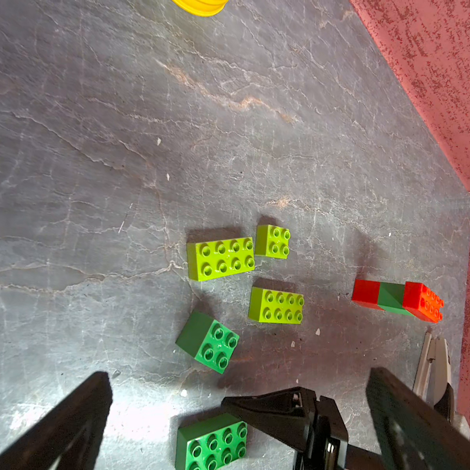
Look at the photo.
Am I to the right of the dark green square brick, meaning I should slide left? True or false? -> true
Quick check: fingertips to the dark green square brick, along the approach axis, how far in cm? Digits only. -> 8.9
